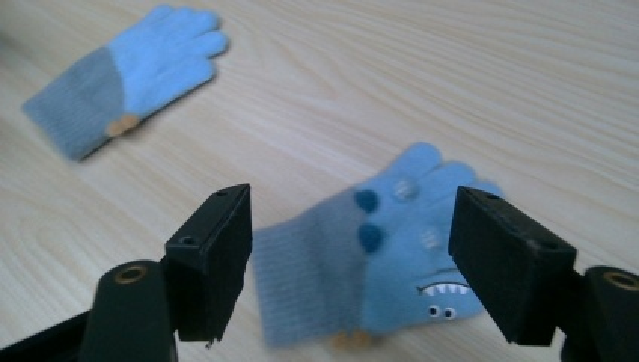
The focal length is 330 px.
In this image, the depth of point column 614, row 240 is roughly 0.16 metres.
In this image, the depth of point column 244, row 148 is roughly 0.20 metres.
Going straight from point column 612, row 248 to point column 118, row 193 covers 0.27 metres.
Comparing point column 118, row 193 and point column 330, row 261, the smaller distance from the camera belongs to point column 330, row 261.
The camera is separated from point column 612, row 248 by 0.16 metres.
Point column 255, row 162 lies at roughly 0.20 metres from the camera.
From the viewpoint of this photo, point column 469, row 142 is 0.19 metres away.
